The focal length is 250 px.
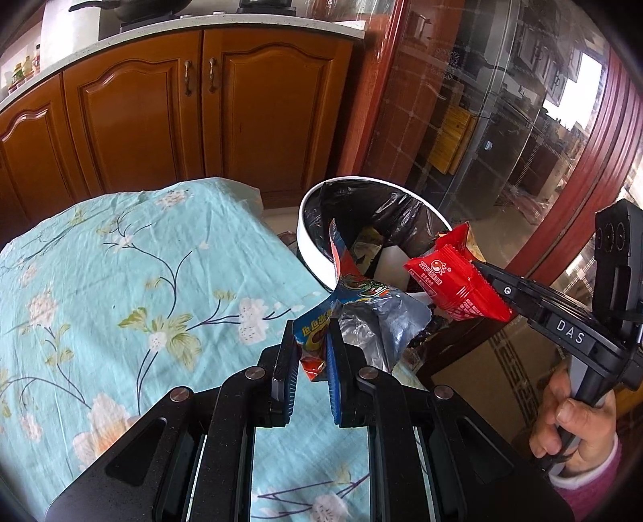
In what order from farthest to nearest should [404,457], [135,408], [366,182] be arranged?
[366,182] > [135,408] > [404,457]

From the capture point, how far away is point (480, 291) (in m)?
0.13

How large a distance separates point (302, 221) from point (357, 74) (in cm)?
74.3

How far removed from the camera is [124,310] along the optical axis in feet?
0.62

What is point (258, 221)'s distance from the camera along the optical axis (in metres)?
0.29

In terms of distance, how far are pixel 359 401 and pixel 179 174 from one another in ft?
2.81

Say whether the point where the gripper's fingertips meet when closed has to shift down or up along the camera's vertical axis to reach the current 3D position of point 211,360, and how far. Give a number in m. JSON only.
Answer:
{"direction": "down", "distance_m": 0.043}

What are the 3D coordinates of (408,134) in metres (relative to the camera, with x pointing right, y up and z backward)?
(0.258, 0.338, -0.547)

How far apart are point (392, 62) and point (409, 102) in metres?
0.15

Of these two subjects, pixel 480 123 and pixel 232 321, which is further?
pixel 480 123

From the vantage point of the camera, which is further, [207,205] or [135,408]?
[207,205]

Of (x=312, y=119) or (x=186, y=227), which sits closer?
(x=186, y=227)

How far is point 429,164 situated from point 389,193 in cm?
89.6

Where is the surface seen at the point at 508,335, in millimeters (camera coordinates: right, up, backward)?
(867, -314, -790)

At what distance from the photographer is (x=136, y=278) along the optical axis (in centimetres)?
21.2

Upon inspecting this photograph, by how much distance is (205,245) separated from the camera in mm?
255

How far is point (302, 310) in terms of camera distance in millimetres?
219

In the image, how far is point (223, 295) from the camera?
218mm

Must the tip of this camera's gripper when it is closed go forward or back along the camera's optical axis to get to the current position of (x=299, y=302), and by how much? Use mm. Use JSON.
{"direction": "forward", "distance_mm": 94}

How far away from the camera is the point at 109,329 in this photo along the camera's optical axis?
0.17 metres

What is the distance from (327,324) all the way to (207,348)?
0.12 m

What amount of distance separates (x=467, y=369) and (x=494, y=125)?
40.30 inches

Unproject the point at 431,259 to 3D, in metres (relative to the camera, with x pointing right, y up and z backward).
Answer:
(0.078, 0.003, -0.146)

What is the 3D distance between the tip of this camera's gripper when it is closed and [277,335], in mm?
81

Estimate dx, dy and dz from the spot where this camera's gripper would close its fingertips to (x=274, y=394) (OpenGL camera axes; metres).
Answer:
(-0.011, -0.007, 0.059)

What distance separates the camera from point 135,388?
14.6cm

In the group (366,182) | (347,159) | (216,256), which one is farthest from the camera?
(347,159)
